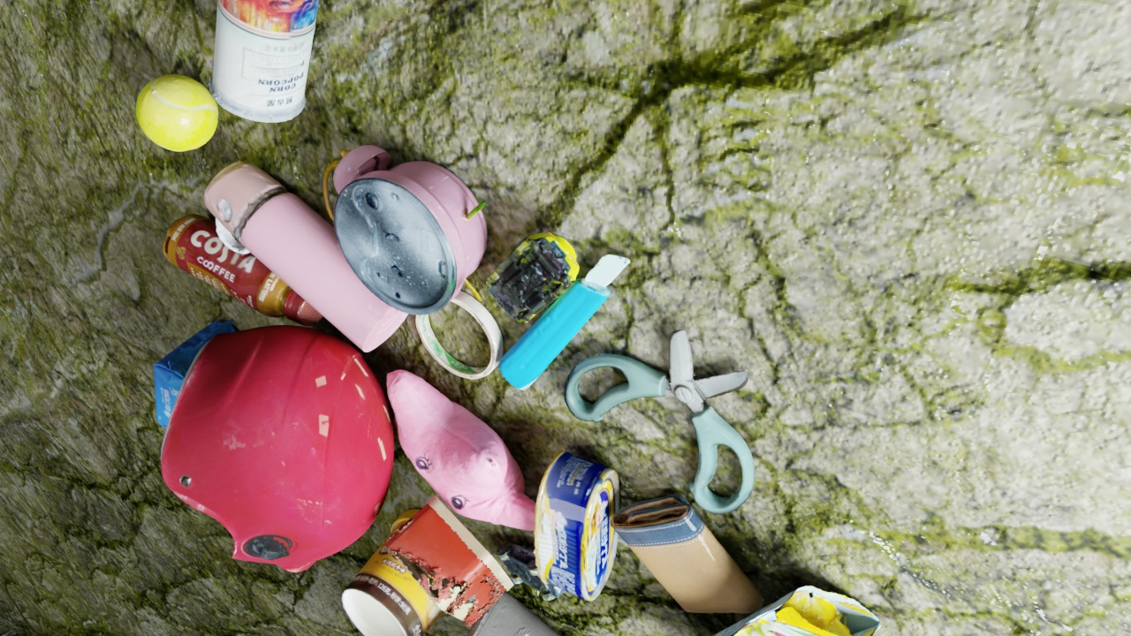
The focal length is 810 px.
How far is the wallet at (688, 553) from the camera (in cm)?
68.3
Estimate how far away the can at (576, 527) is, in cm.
71.0
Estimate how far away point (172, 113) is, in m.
0.676
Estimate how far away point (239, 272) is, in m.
0.760
